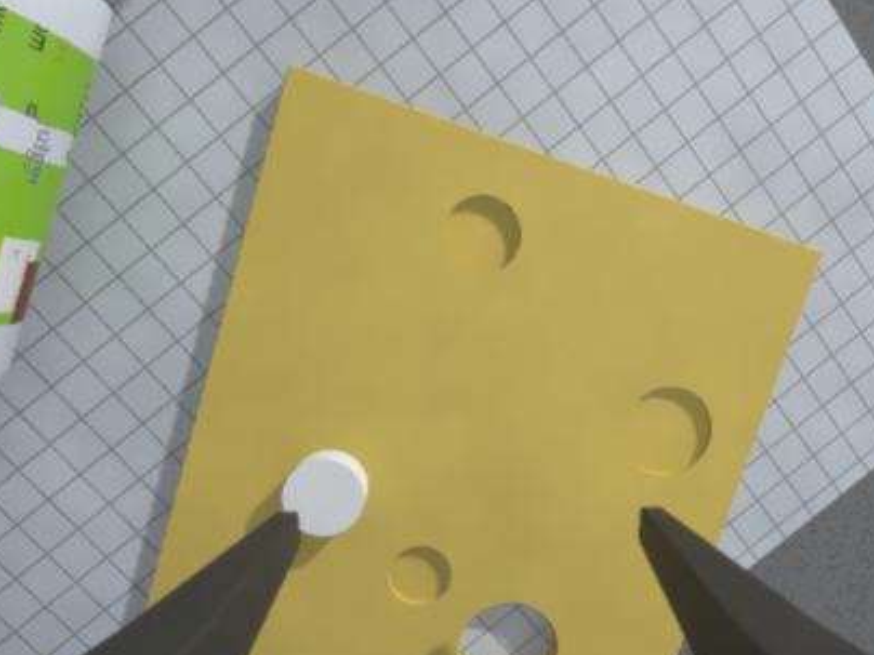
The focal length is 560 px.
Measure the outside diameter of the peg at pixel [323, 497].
1.0 in.
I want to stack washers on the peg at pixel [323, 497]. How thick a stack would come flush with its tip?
0.4 in.
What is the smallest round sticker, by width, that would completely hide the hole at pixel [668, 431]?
1.3 in.
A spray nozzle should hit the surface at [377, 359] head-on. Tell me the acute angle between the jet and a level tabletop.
90°.
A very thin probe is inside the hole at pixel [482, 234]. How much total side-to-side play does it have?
1.0 in.
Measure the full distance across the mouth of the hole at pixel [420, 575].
0.9 in.
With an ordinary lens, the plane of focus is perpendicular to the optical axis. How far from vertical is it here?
86°.
